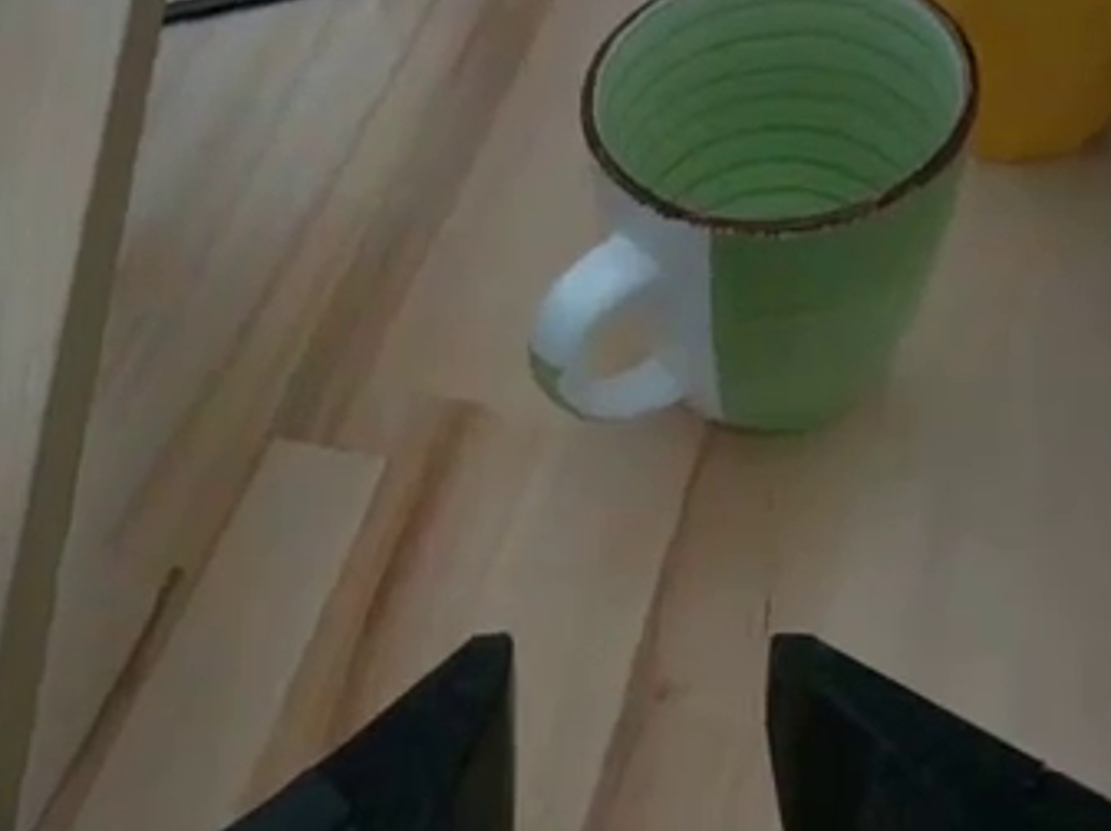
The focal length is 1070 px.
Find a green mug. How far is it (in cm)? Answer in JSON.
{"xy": [782, 84], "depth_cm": 27.1}
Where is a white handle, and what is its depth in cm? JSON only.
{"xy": [611, 275], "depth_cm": 24.0}
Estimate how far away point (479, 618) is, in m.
0.300
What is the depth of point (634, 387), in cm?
28.1
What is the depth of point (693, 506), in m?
0.307
